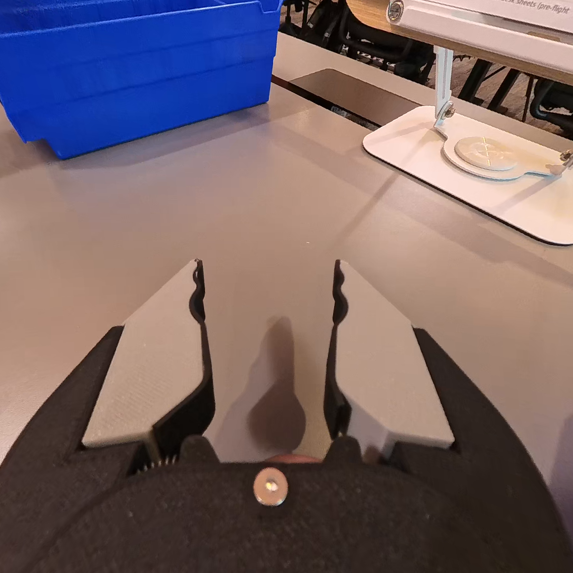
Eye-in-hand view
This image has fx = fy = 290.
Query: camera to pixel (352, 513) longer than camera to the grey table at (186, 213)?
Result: no
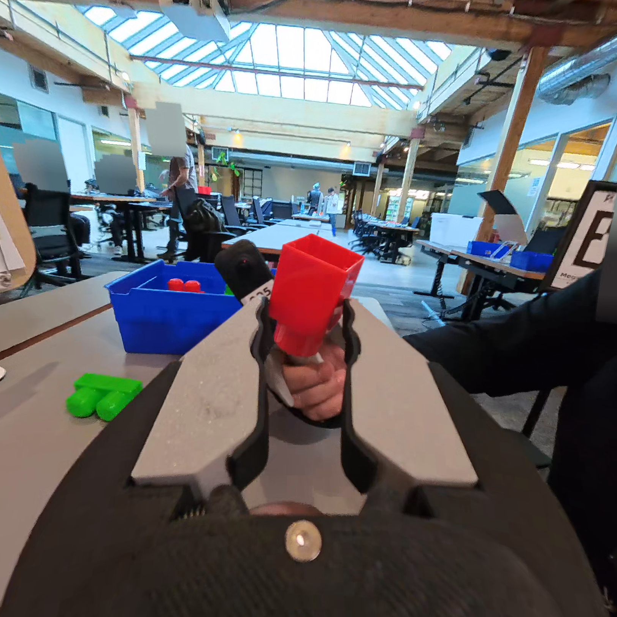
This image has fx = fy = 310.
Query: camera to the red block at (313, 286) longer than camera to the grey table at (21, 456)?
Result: no
